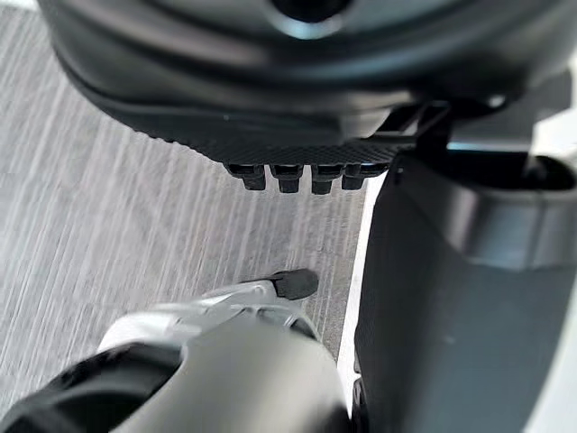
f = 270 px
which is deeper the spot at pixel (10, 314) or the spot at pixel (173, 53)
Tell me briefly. Farther: the spot at pixel (10, 314)
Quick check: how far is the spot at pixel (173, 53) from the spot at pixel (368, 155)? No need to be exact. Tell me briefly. Straight line: 43 mm.
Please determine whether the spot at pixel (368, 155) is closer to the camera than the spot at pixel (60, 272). yes
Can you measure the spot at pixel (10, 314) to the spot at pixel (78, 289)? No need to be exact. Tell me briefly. Looks like 133 mm.
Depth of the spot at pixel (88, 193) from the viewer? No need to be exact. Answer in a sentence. Its depth is about 580 mm.
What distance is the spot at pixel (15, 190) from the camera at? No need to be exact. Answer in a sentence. It's roughly 547 mm from the lens.
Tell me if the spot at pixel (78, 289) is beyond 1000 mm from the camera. no
